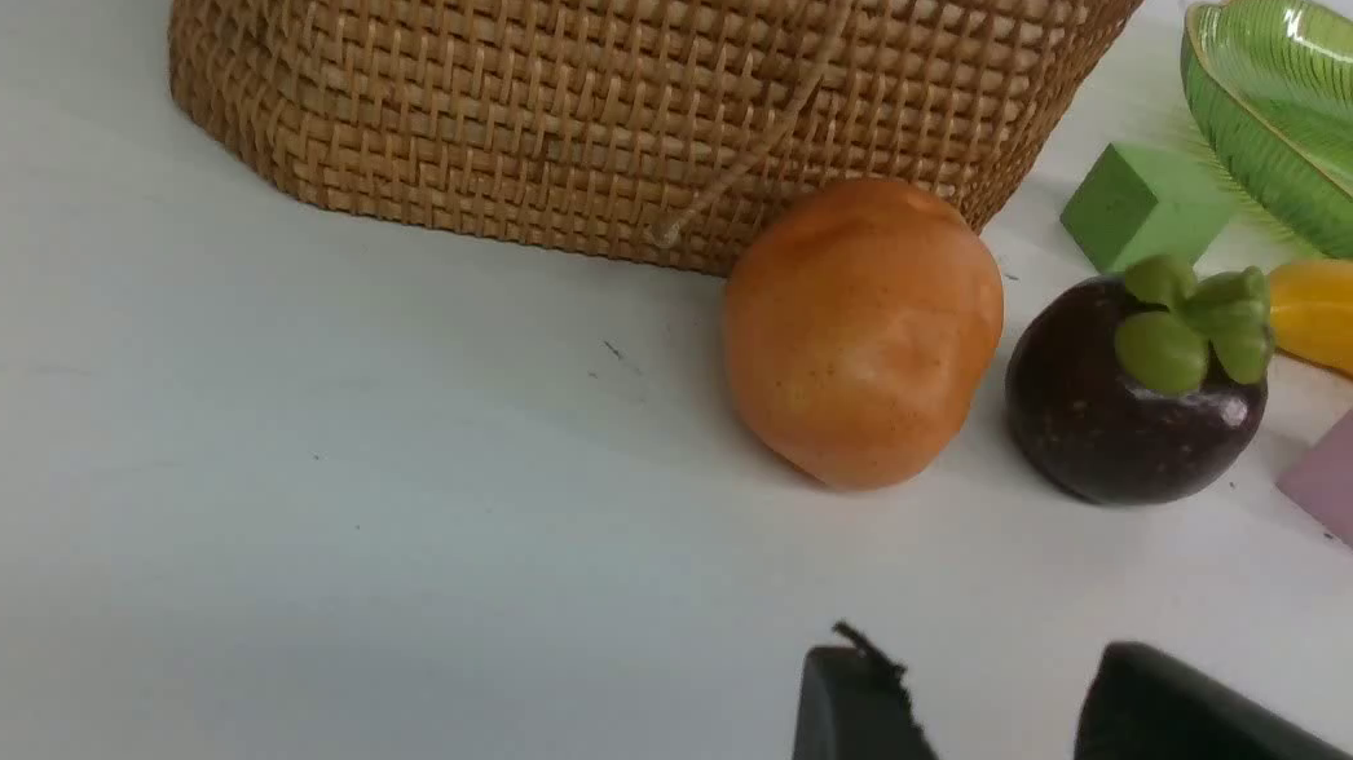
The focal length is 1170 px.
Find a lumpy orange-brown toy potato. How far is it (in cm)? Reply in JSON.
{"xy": [863, 330], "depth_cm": 26.5}
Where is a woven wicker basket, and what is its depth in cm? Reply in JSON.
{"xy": [602, 83], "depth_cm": 29.4}
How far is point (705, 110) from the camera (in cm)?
30.2
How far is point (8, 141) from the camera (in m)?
0.30
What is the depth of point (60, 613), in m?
0.21
